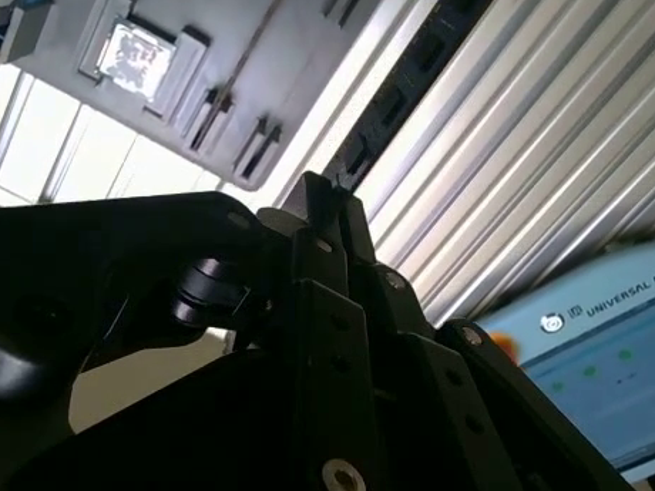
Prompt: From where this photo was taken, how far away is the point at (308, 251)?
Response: 11.2 cm

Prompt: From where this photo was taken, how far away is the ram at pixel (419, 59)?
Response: 14.2 cm

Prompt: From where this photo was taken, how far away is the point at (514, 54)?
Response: 34.6 cm

